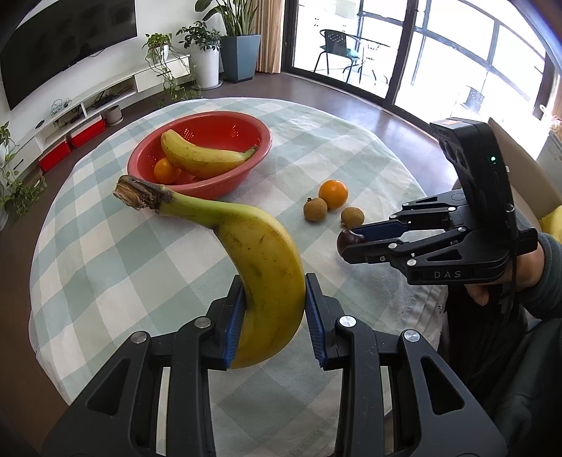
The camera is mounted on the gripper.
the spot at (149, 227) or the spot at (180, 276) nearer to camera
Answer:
The spot at (180, 276)
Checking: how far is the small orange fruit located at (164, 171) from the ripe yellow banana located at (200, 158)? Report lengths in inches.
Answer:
Roughly 3.0 inches
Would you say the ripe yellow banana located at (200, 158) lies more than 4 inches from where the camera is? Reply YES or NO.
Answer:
YES
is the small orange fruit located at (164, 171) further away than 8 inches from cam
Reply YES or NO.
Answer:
YES
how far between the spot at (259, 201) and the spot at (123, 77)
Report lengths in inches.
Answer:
Roughly 75.6 inches
